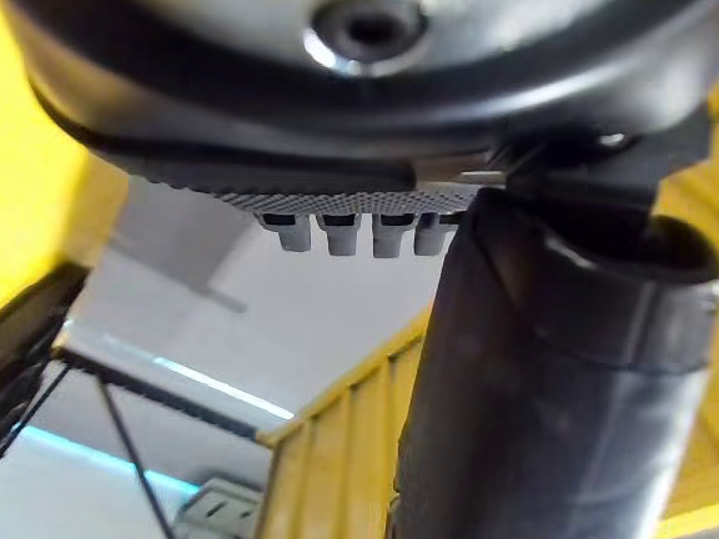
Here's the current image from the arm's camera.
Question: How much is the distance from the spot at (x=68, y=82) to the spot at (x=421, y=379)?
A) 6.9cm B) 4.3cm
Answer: A

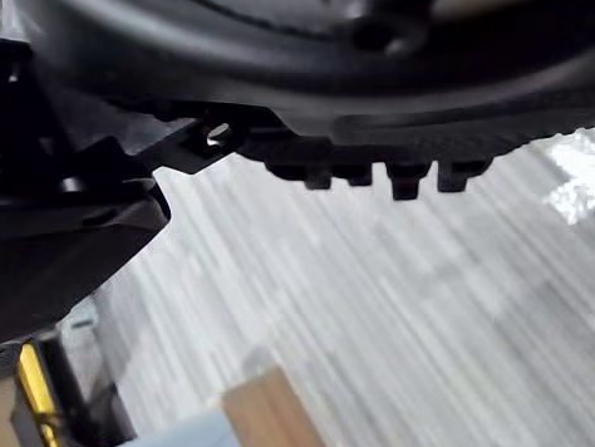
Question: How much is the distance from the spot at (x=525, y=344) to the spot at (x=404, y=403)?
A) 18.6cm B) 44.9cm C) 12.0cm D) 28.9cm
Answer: D

